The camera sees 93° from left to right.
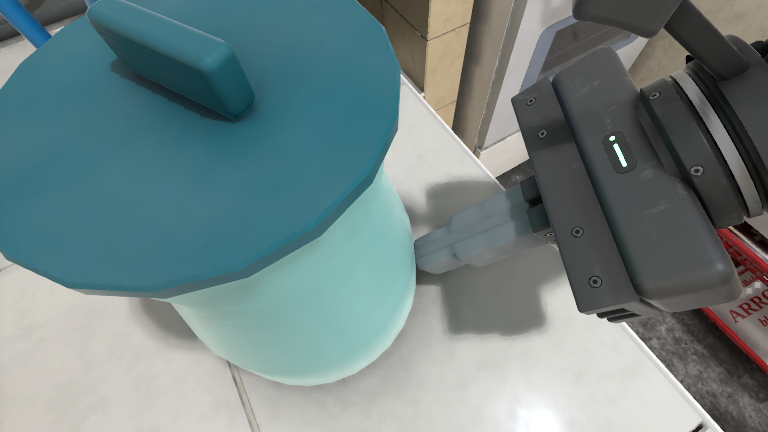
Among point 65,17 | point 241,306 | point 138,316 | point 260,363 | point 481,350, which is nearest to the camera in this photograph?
point 241,306

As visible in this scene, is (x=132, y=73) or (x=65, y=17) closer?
(x=132, y=73)

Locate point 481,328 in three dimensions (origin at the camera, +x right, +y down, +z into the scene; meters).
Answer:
(0.066, 0.076, 0.247)

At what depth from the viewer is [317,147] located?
0.295 ft

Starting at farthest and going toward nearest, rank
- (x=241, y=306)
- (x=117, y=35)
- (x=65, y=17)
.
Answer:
(x=65, y=17)
(x=241, y=306)
(x=117, y=35)

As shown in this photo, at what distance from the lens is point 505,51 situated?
76.9 centimetres

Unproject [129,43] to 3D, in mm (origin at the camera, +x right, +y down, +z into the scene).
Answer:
(-62, -42, 88)

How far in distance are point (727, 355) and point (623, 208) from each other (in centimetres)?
133.7

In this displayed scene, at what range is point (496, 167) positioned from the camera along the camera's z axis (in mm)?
1198

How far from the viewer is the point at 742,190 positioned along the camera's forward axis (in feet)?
0.394

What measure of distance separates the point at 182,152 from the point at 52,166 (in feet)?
0.107

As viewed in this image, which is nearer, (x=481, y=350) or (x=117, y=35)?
(x=117, y=35)

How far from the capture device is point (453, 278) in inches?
10.38

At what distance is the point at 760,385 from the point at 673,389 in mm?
1217

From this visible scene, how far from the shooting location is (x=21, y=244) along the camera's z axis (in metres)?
0.081

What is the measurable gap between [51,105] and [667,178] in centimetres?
19.6

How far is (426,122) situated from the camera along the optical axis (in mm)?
333

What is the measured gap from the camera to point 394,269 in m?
0.172

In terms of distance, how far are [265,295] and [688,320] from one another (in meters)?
1.397

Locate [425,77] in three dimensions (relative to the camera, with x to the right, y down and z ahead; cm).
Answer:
(9.4, -31.5, 82.7)

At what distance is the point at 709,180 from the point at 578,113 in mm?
55

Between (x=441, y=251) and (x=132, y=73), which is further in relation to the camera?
(x=441, y=251)

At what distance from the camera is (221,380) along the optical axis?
0.239 metres
